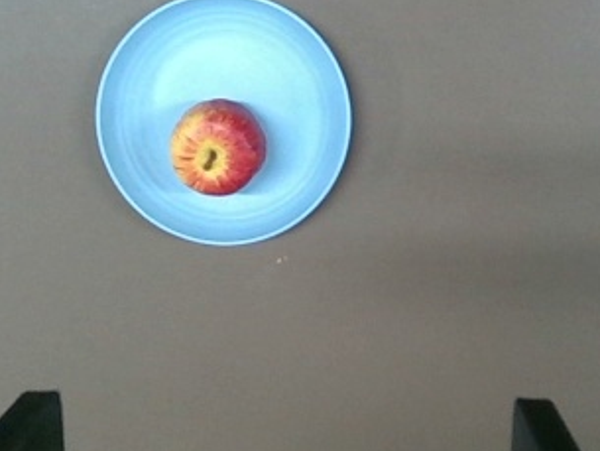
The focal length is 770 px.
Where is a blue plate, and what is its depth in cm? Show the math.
Location: (233, 46)
Edge pixels: (97, 119), (351, 119)
Size in pixels = 351 - 97 = 254 px
Real size: about 20.1 cm
Distance from the camera = focal length * real size / size in pixels = 770 * 20.1 / 254 = 60.9 cm
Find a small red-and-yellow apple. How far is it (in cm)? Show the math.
Location: (219, 136)
Edge pixels: (218, 99), (218, 193)
Size in pixels = 193 - 99 = 94 px
Real size: about 7.1 cm
Distance from the camera = focal length * real size / size in pixels = 770 * 7.1 / 94 = 58.2 cm
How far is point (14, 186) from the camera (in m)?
0.630
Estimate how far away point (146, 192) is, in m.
0.615
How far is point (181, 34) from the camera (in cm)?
60.5
